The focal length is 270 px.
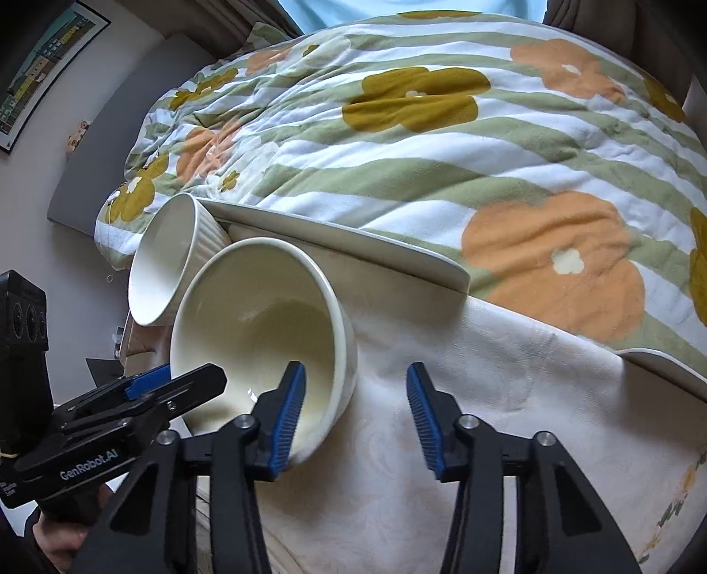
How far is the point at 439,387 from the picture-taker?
131 mm

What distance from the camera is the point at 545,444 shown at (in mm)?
60

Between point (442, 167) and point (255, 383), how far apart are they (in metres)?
0.351

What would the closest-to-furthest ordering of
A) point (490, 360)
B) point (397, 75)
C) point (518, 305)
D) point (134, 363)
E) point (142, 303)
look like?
point (490, 360) < point (142, 303) < point (134, 363) < point (518, 305) < point (397, 75)

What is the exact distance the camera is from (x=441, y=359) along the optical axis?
0.429 ft

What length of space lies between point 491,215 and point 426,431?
316 mm

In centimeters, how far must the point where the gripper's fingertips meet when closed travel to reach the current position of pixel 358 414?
3.0

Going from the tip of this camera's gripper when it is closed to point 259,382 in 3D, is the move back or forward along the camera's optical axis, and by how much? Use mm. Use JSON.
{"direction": "forward", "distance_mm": 39}

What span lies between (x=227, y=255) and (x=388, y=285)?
87 mm

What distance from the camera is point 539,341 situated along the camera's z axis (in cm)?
11.1

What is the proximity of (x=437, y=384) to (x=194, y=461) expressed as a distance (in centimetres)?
11.5

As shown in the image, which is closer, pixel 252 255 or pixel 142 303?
pixel 252 255

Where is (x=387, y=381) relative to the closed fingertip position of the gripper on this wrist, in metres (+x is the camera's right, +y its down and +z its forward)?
(0.017, 0.007, 0.011)

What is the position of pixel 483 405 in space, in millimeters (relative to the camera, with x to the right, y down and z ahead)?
(65, 53, 119)

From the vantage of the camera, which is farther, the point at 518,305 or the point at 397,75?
the point at 397,75

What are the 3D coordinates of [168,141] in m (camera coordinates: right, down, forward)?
(-0.619, -0.531, 0.625)

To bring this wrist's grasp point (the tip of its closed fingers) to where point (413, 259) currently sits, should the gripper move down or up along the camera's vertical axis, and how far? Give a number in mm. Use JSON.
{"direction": "up", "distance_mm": 56}

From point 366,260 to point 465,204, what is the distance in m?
0.247

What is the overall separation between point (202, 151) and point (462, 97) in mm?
710

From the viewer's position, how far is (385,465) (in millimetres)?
131

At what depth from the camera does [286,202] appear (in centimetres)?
43.2

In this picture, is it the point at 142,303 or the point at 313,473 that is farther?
the point at 142,303

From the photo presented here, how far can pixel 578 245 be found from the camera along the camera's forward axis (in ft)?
0.847

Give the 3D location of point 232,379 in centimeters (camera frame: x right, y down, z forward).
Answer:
(-8.0, 5.2, 16.1)

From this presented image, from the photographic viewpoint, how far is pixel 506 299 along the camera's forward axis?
0.282m

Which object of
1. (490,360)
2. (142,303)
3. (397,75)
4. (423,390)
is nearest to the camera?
(423,390)

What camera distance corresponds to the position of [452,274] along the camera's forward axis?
119 mm
